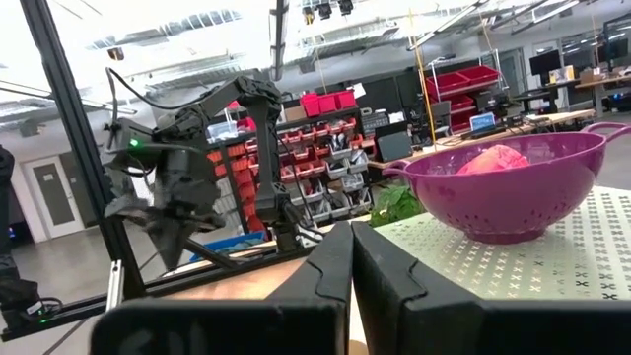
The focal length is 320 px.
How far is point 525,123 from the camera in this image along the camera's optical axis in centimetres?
255.8

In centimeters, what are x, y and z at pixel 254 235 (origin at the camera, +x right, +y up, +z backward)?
(-50.2, -45.4, -259.4)

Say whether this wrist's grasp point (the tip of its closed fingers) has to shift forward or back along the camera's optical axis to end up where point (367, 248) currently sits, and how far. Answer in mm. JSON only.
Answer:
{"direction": "back", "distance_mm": 27}

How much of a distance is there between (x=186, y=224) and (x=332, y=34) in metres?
4.69

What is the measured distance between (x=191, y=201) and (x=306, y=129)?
6.306 feet

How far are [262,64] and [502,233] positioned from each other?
4853 mm

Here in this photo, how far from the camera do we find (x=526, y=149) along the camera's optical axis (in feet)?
1.02

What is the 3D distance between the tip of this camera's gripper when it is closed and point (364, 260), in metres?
0.03

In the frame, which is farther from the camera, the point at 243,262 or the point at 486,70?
the point at 486,70

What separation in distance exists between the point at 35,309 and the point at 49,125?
4962mm

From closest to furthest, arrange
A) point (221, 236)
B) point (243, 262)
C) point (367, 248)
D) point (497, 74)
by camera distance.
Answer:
1. point (367, 248)
2. point (243, 262)
3. point (221, 236)
4. point (497, 74)

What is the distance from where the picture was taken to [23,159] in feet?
14.42

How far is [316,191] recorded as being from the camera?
2.39 m

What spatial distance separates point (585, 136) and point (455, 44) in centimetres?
524.3

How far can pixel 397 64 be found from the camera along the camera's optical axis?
4.80 m

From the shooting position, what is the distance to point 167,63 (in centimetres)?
417.4

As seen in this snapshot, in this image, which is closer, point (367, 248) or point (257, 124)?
point (367, 248)

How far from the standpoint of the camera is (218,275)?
2.397ft

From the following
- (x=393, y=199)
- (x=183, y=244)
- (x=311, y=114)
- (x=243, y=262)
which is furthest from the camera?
(x=311, y=114)

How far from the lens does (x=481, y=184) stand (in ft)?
0.73

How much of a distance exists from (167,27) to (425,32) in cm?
354.5

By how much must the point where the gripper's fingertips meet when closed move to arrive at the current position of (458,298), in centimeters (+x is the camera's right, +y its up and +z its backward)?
(1.5, -0.3, 5.2)

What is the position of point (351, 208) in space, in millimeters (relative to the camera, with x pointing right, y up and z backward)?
(260, -220, -2397)

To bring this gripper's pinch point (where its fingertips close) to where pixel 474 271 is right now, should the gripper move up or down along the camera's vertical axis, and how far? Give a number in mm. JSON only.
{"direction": "down", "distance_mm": 49}

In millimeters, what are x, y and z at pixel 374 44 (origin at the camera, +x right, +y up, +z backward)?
(862, 2016, -4775)

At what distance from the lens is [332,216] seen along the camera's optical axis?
237.6 cm

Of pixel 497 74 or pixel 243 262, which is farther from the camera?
pixel 497 74
